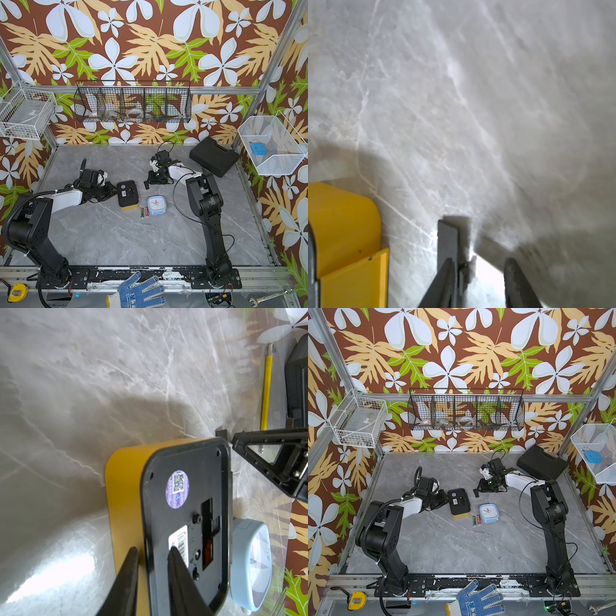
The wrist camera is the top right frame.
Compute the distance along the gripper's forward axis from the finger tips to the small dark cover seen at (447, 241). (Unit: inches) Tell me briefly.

Roughly 0.7 inches ahead of the tips.

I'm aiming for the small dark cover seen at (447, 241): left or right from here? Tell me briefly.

Confirmed: left.

